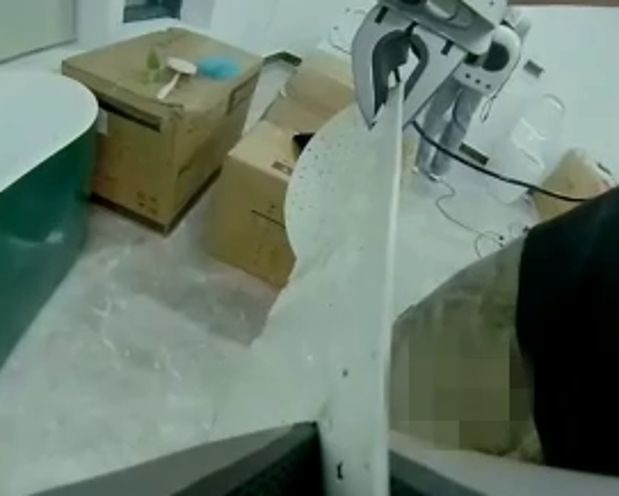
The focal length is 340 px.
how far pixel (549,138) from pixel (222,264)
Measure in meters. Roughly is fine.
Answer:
~3.16 meters.
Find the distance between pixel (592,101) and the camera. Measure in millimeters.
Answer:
~2593 millimeters.
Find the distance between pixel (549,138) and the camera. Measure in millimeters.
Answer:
~2750 millimeters.
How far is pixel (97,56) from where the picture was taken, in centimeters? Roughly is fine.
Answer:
~94 centimeters.
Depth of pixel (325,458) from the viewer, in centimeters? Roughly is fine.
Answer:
~10 centimeters.
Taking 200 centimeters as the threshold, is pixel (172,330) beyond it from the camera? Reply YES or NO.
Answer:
NO.
